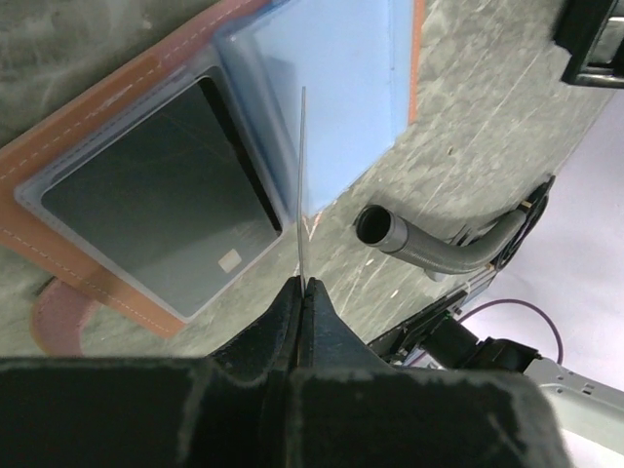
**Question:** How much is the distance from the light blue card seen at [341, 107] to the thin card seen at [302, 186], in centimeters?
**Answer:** ~3.3 centimeters

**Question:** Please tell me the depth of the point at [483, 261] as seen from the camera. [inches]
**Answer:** ~15.8 inches

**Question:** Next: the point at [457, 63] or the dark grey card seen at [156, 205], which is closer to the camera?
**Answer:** the dark grey card seen at [156, 205]

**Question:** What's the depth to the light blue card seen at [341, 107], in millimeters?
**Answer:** ~159 millimeters

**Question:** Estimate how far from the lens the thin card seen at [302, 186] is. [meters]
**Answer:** ~0.165 meters

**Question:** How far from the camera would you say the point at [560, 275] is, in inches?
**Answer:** ~28.9 inches

